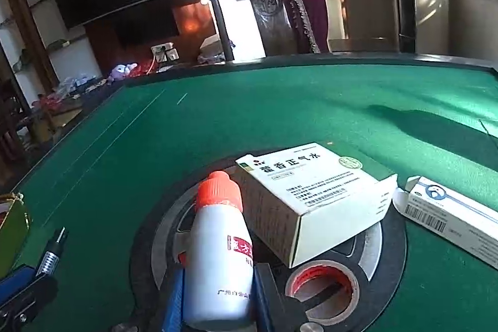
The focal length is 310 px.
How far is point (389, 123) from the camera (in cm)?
32.5
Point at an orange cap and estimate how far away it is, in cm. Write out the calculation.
Position in the image: (219, 191)
Endpoints: (198, 189), (240, 191)
Size in the image = sqrt((240 - 198)^2 + (191 - 189)^2) = 42 px
Physical size: about 1.9 cm
Depth = focal length * physical size / size in the image = 310 * 1.9 / 42 = 14.0 cm
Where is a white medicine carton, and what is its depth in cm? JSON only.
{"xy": [312, 198], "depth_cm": 17.7}
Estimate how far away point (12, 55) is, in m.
2.302
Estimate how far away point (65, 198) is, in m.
0.369
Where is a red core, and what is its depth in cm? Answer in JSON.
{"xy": [322, 283], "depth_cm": 19.7}
